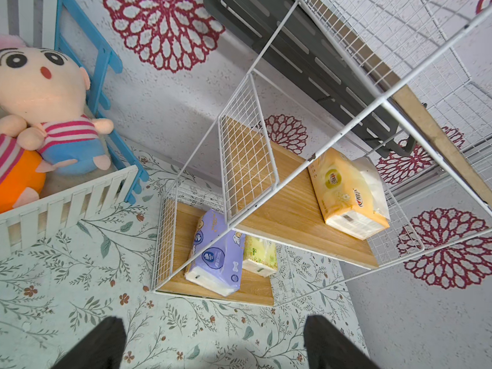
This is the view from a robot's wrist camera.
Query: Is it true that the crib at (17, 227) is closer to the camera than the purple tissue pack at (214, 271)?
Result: yes
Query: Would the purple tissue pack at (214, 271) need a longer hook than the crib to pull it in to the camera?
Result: yes
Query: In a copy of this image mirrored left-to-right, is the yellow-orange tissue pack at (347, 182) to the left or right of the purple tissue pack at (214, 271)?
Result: left
